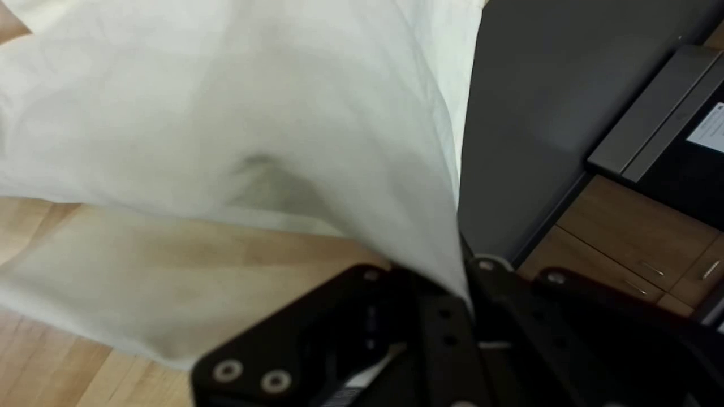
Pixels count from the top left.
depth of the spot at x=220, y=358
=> 3 inches from the camera.
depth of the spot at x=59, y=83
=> 8 inches from the camera.
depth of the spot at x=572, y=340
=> 3 inches from the camera.
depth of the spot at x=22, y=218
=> 9 inches from the camera.
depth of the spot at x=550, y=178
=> 80 inches from the camera.
